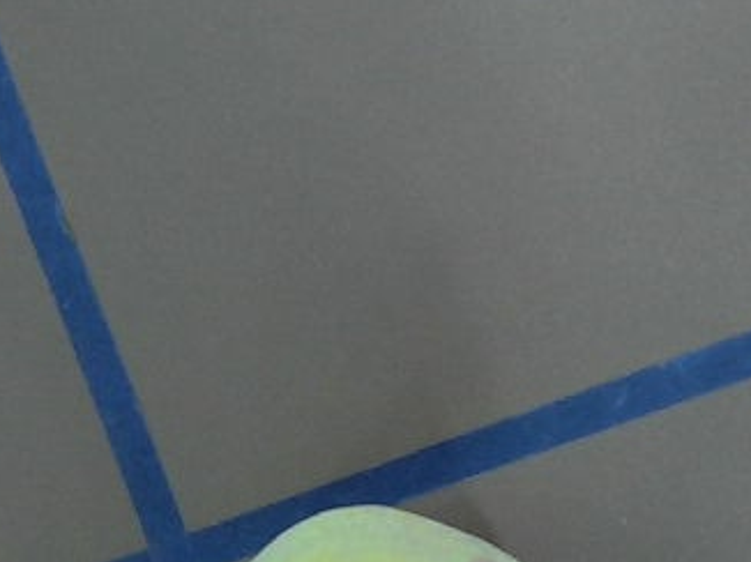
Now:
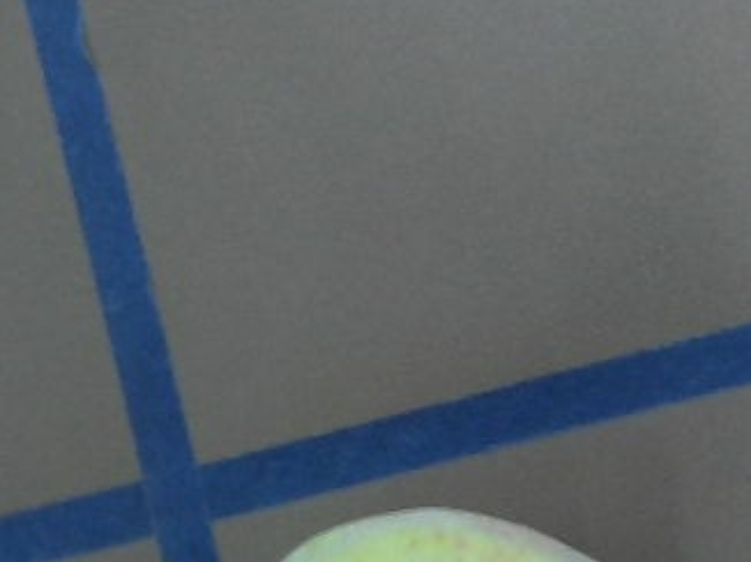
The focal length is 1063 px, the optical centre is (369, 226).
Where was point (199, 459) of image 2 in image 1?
[188, 528]
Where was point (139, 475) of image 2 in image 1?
[145, 544]
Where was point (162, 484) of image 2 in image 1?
[163, 549]
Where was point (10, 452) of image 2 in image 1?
[47, 537]
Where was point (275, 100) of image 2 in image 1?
[214, 252]
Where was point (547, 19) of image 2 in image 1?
[414, 171]
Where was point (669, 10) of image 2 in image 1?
[505, 156]
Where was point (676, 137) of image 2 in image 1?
[519, 254]
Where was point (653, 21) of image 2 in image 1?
[494, 166]
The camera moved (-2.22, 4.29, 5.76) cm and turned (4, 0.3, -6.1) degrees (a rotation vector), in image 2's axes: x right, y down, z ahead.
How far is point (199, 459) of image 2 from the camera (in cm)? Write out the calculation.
Match in image 1: (188, 528)
Lens distortion: small
With the camera's turn undone = (188, 528) rotated by (-4, -0.3, 6.1) degrees = (142, 588)
Disparity in y = 588 - 459 = 129 px
Pixels from centre = 588 - 226 = 362 px
Depth = (focal length * move down - pixels from centre * move ahead) / disparity = (1063 * 4.29 - 362 * 5.76) / 129 = (4560.27 - 2085.12) / 129 = 2475.15 / 129 = 19.2 cm
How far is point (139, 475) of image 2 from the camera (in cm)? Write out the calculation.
Match in image 1: (145, 544)
Lens distortion: small
With the camera's turn undone = (145, 544) rotated by (-4, -0.3, 6.1) degrees = (97, 600)
Disparity in y = 600 - 475 = 125 px
Pixels from centre = 600 - 226 = 374 px
Depth = (focal length * move down - pixels from centre * move ahead) / disparity = (1063 * 4.29 - 374 * 5.76) / 125 = (4560.27 - 2154.24) / 125 = 2406.03 / 125 = 19.2 cm
